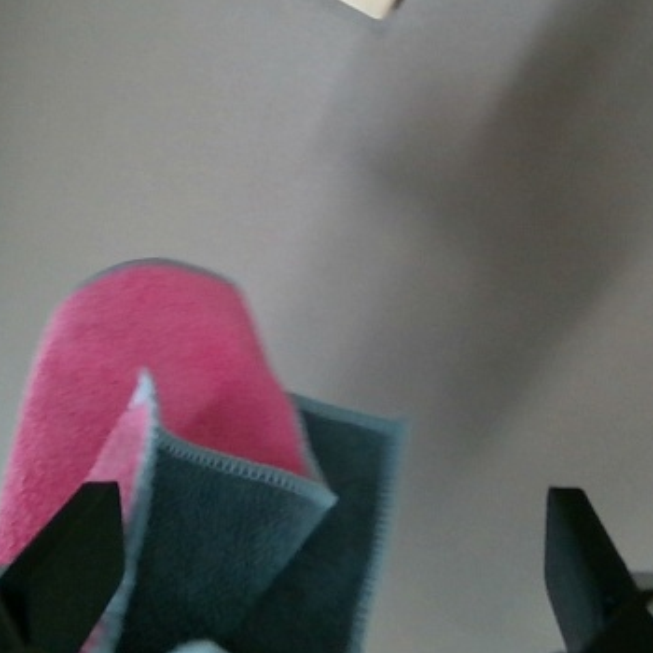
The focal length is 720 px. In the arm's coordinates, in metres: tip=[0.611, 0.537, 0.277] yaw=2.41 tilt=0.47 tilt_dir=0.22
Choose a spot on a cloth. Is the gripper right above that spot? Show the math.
Cloth: pixel (152, 347)
Going straight down, the gripper lands at: (504, 116)
Gap right in the picture ≈ -0.062 m
Gap up in the picture ≈ 0.011 m, after correcting for the viewing angle (in raw pixels, the point is below the landing spot)
Picture right, in the arm's axes = (cos(yaw), sin(yaw)) = (cos(2.41), sin(2.41)) = (-0.744, 0.668)
Picture up, in the arm's axes = (-sin(yaw), cos(yaw)) = (-0.668, -0.744)
Move = gap right * picture right + gap up * picture up = -0.062 * (-0.744, 0.668) + 0.011 * (-0.668, -0.744) = (0.039, -0.050) m
New position = tip + move = (0.611, 0.537) + (0.039, -0.050) = (0.650, 0.487) m
Length of the move = sqrt(0.039^2 + (-0.050)^2) = 0.063 m
Lined up (within 0.02 m)? 0.063 >= 0.02, so no
